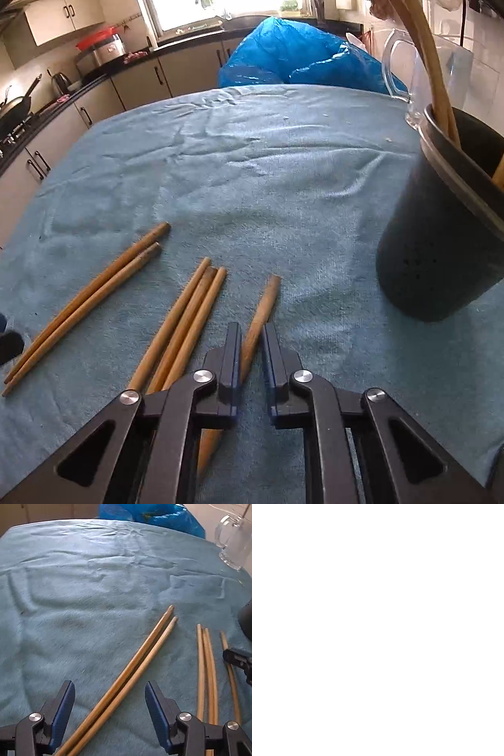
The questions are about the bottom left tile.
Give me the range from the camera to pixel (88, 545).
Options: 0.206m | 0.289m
0.289m
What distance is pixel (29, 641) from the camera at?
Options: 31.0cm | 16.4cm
16.4cm
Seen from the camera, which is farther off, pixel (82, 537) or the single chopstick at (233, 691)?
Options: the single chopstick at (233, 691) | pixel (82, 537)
pixel (82, 537)
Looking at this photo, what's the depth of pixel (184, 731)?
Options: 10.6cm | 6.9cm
6.9cm
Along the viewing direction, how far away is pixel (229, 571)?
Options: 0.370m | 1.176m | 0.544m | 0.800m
0.370m
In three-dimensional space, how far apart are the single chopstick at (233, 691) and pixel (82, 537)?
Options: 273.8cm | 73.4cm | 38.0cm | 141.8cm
38.0cm
